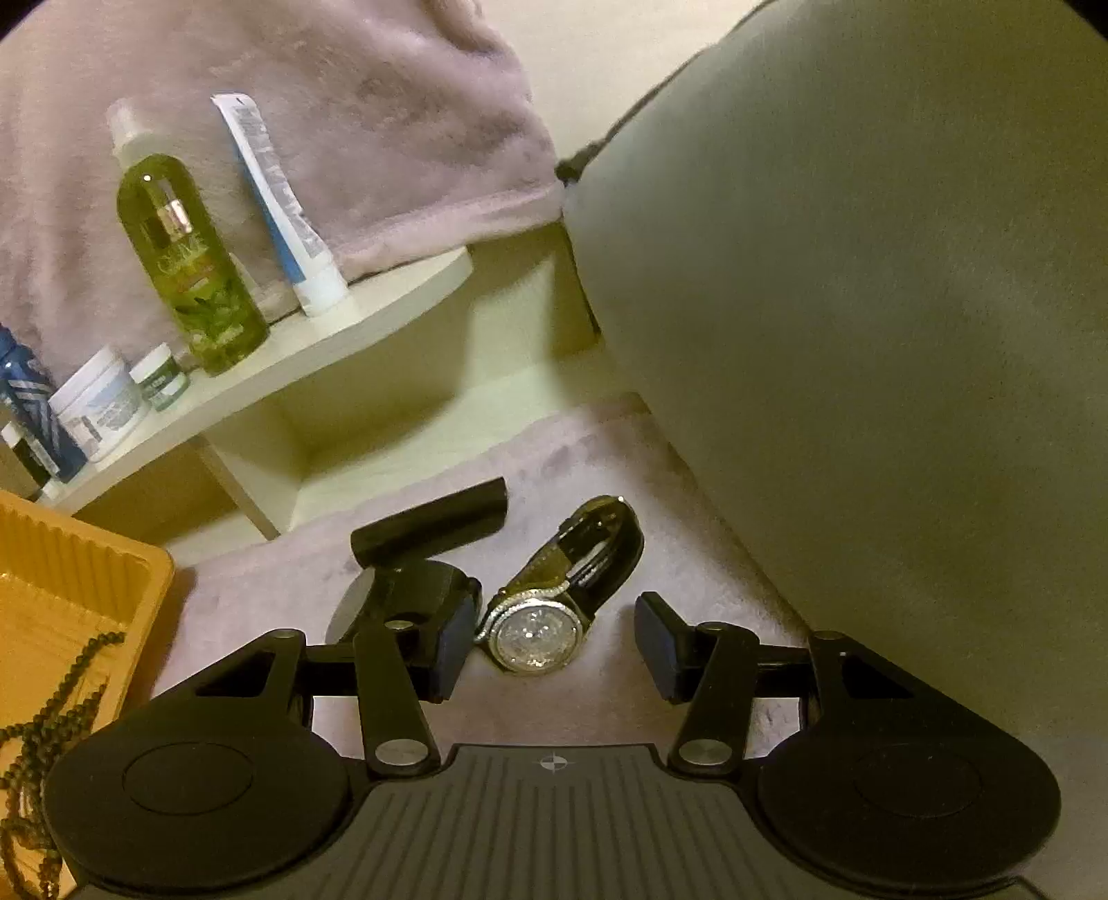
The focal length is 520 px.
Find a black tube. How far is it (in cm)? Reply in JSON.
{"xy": [430, 523], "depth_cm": 23.0}
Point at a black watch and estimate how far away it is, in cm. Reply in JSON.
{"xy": [409, 589], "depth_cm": 16.6}
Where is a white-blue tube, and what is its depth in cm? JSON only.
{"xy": [284, 208], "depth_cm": 21.7}
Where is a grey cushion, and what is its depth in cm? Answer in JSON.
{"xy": [866, 312], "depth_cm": 9.2}
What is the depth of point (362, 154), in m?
0.23
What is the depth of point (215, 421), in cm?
23.4
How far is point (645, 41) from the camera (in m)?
0.24
